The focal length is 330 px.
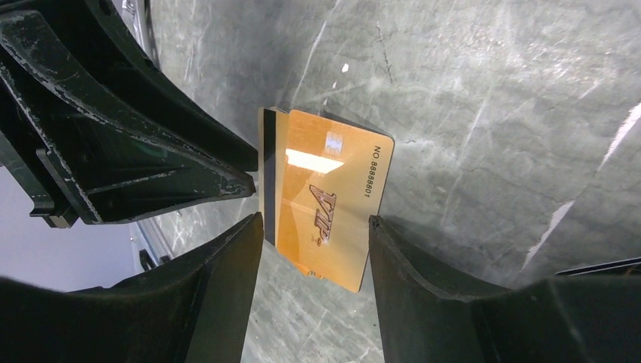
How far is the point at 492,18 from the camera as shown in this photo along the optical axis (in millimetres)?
100

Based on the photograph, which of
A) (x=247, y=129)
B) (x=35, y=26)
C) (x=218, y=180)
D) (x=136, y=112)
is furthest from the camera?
(x=247, y=129)

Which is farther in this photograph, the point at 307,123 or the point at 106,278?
the point at 106,278

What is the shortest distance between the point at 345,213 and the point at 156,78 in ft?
0.415

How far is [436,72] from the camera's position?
0.386 feet

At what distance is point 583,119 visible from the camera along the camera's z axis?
8.9cm

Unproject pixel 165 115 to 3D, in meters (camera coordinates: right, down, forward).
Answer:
(-0.091, -0.036, 0.185)

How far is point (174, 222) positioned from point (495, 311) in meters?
0.425

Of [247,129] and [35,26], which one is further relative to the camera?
[247,129]

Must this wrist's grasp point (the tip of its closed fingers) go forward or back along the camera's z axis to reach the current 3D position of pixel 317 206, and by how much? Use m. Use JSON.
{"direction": "forward", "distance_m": 0.022}

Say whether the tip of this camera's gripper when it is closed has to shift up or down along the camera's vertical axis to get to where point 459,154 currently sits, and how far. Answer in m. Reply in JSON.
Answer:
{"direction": "up", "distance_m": 0.028}

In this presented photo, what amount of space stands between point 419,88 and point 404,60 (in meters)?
0.013

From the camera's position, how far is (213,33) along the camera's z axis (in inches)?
9.36

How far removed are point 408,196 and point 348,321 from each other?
0.292 ft

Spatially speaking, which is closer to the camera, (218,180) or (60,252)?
(218,180)

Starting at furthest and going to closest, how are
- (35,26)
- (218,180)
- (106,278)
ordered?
(106,278), (218,180), (35,26)

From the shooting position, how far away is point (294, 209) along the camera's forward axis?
18.4 cm

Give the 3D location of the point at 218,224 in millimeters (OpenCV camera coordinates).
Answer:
(-100, 42, 303)

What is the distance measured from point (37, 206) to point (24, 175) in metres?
0.019

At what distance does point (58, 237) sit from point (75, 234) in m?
0.024

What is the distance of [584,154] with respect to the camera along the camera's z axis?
3.54 inches

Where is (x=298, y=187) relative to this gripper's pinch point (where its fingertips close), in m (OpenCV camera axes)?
(-0.009, -0.014, 0.029)

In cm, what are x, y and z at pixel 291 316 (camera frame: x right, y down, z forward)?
(-2.5, 9.6, 23.1)

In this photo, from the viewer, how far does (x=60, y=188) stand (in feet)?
0.512

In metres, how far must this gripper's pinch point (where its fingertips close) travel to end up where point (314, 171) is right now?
0.030

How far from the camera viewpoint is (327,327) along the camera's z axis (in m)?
0.200

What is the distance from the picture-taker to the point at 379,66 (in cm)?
13.5
